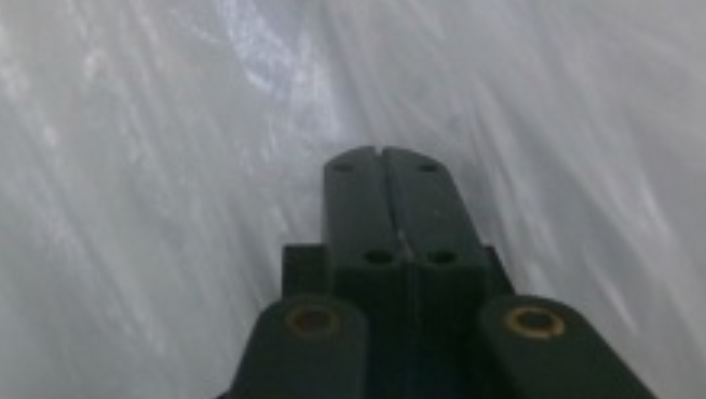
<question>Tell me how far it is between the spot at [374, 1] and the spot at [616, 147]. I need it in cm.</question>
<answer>Around 6.2 centimetres.</answer>
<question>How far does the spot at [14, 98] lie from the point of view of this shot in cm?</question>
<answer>Around 15.3 centimetres.</answer>
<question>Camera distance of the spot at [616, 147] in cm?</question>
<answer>Around 15.5 centimetres.</answer>
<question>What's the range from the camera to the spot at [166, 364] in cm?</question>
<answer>Around 15.5 centimetres.</answer>
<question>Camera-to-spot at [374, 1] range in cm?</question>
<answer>Around 15.9 centimetres.</answer>
